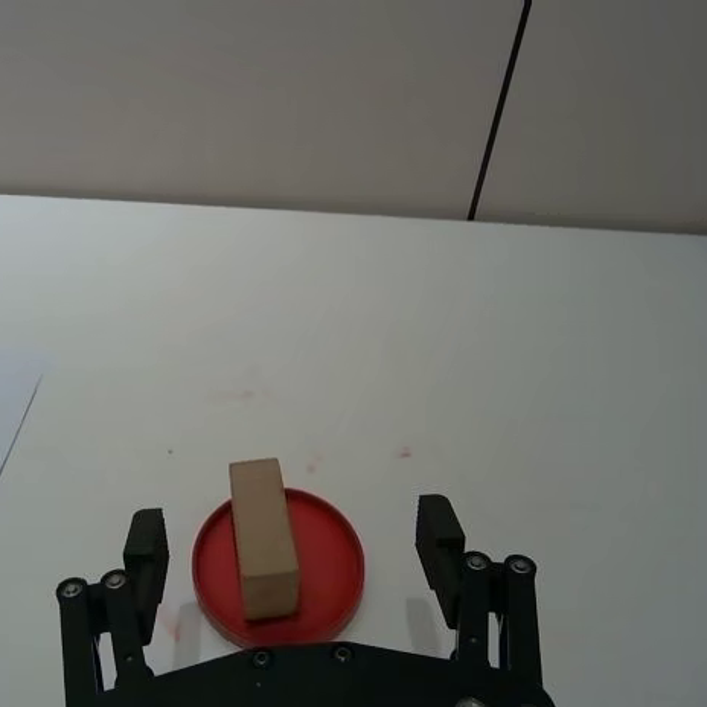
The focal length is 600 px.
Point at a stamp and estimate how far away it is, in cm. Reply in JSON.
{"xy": [261, 535], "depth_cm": 20.7}
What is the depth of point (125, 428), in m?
0.288
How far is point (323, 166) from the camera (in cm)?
43.9
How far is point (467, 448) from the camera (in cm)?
29.3
